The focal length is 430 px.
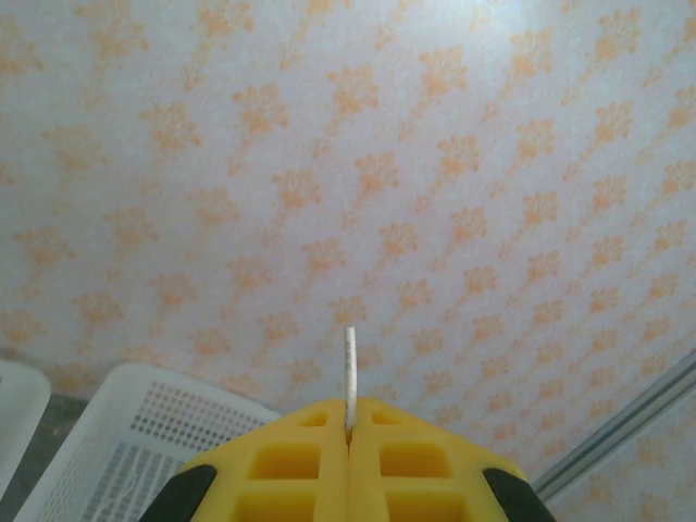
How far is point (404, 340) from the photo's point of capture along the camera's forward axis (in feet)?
2.063

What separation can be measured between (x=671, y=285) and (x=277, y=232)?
2.003 feet

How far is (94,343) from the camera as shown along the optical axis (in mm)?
543

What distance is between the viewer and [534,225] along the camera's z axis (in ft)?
1.827

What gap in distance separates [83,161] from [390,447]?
0.464 metres

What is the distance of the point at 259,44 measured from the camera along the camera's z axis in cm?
39.6

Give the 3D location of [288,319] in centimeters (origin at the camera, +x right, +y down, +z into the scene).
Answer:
(-7.2, 7.6, 57.3)

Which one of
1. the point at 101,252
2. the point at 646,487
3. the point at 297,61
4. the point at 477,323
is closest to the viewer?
the point at 297,61

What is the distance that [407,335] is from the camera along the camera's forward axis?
62.4 cm

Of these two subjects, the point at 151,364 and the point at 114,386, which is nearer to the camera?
the point at 114,386

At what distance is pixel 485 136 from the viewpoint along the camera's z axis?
1.575 ft

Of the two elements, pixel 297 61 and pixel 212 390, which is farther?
pixel 212 390

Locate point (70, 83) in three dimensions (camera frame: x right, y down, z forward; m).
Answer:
(-0.250, -0.164, 0.388)

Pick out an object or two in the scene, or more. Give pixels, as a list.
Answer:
- single thin white strand (349, 365)

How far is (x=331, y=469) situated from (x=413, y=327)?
0.568 meters

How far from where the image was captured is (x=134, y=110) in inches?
16.07

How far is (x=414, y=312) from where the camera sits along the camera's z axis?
603mm

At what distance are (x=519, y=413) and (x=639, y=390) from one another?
241 millimetres
